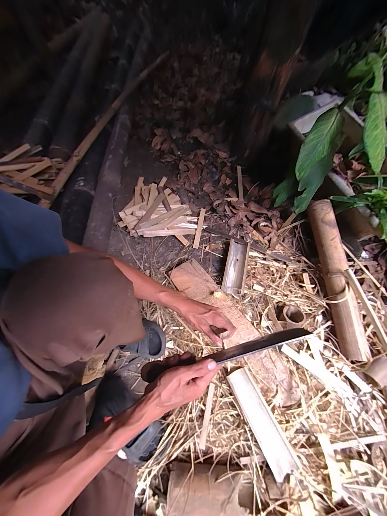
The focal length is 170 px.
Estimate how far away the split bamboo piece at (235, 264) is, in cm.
69.1
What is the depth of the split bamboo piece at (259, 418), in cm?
46.5
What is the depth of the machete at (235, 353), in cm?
32.6
